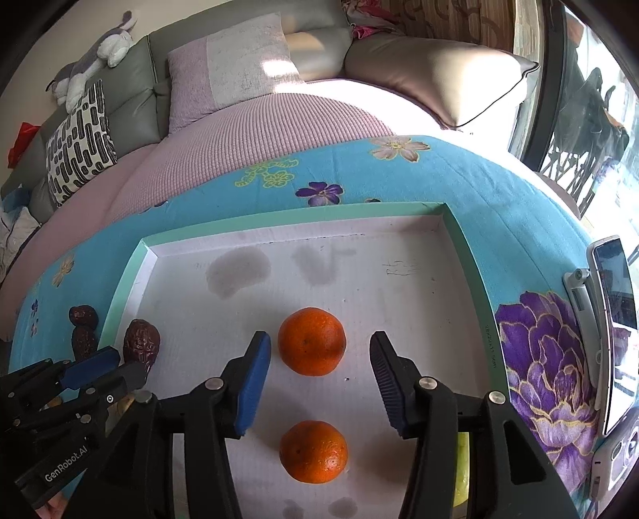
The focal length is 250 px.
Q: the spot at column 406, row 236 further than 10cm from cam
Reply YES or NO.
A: YES.
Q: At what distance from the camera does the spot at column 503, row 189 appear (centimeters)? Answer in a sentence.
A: The spot at column 503, row 189 is at a depth of 20.8cm.
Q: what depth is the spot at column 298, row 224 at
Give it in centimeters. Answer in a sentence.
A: Looking through the camera, the spot at column 298, row 224 is about 19.4cm away.
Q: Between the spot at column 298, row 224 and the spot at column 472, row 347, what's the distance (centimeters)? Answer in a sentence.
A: The distance from the spot at column 298, row 224 to the spot at column 472, row 347 is 15.9cm.
